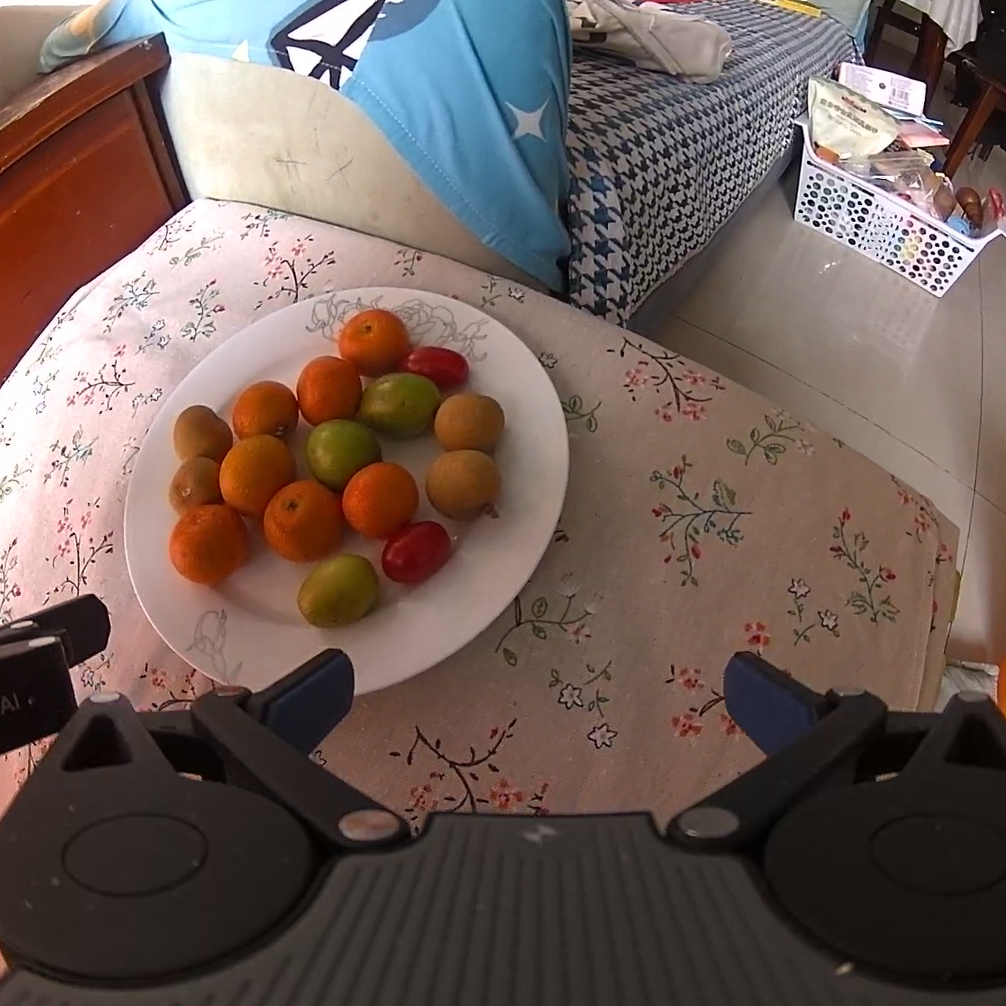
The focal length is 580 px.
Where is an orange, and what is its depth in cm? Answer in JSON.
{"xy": [380, 497], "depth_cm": 20.4}
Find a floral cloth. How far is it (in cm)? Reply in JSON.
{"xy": [715, 528], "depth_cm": 23.4}
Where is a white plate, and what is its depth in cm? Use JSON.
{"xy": [242, 630], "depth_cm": 19.9}
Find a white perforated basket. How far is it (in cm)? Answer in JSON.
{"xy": [836, 204], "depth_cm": 84.3}
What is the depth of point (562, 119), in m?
0.25
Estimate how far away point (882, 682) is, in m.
0.20
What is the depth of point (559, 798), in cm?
18.6
